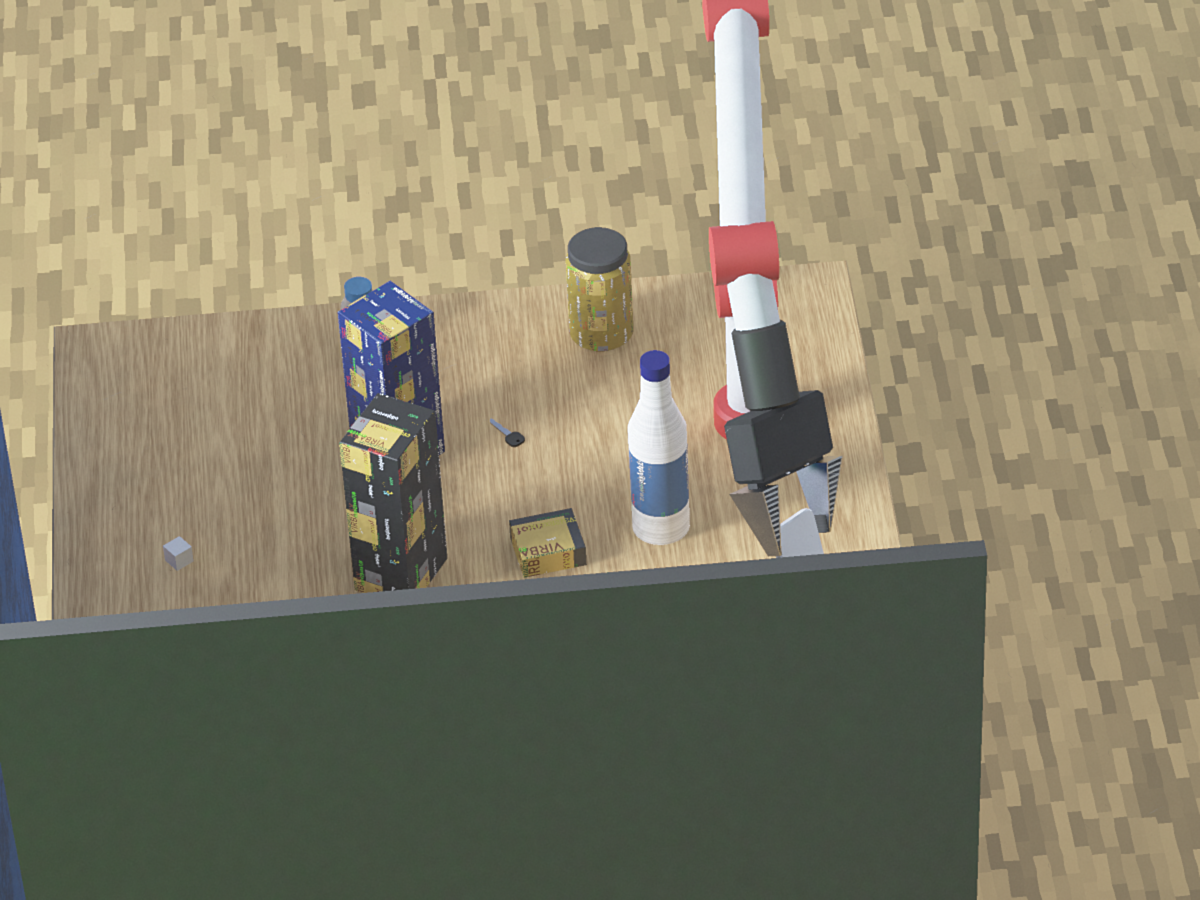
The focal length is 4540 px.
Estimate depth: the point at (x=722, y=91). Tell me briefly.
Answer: Around 444 centimeters.
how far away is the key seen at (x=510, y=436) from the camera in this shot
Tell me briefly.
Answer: Somewhere near 484 centimeters.
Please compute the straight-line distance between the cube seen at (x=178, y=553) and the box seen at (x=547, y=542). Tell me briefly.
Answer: 38 centimeters
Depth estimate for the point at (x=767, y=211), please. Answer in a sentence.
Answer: It's about 635 centimeters away.
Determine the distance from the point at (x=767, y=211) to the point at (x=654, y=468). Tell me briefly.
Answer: Roughly 176 centimeters.
